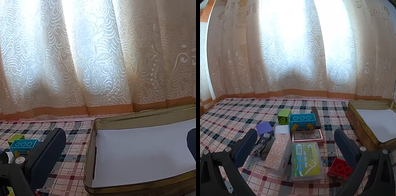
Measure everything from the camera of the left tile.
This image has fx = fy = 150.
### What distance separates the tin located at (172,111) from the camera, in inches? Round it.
13 inches

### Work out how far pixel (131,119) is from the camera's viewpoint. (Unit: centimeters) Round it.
33 centimeters

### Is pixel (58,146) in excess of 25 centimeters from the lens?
no

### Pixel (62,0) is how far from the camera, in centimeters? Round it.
35 centimeters

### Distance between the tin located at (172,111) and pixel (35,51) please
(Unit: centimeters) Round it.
46 centimeters

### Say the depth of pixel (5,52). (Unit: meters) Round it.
0.41 meters

